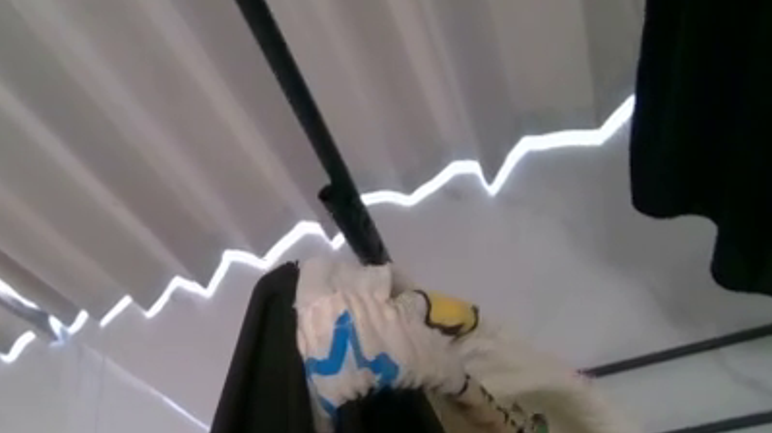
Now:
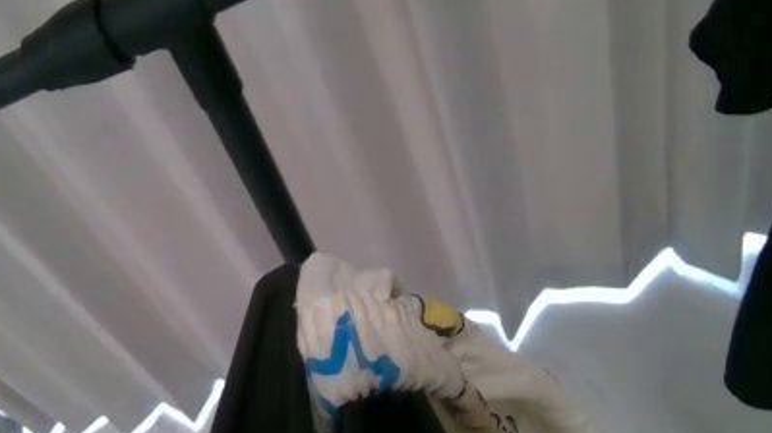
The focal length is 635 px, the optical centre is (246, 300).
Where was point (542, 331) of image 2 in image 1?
[521, 176]
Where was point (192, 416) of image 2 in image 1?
[204, 284]
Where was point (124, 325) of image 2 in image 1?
[133, 200]
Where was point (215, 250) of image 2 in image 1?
[211, 116]
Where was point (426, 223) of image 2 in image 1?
[405, 75]
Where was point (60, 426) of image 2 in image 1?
[84, 313]
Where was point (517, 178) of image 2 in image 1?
[488, 23]
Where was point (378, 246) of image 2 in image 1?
[362, 102]
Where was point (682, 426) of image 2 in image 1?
[648, 247]
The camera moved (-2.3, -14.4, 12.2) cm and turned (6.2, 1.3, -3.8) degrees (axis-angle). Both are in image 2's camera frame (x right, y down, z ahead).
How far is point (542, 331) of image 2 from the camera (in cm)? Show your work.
Match in image 1: (521, 176)
Lens distortion: small
With the camera's turn undone = (521, 176) rotated by (-6.2, -1.3, 3.8) degrees = (506, 264)
Shift in y = 264 - 331 = -67 px
Pixels from centre = 264 - 300 = -36 px
Depth = (focal length · move down - pixels from centre · move ahead) / shift = (635 · (-14.4) - (-36) · 12.2) / (-67) = (-9144 - (-439.2)) / (-67) = -8704.8 / (-67) = 129.9 cm
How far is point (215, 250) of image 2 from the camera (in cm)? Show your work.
Match in image 1: (211, 116)
Lens distortion: small
With the camera's turn undone = (211, 116) rotated by (-6.2, -1.3, 3.8) degrees = (207, 186)
Shift in y = 186 - 250 = -64 px
Pixels from centre = 186 - 300 = -114 px
Depth = (focal length · move down - pixels from centre · move ahead) / shift = (635 · (-14.4) - (-114) · 12.2) / (-64) = (-9144 - (-1390.8)) / (-64) = -7753.2 / (-64) = 121.1 cm
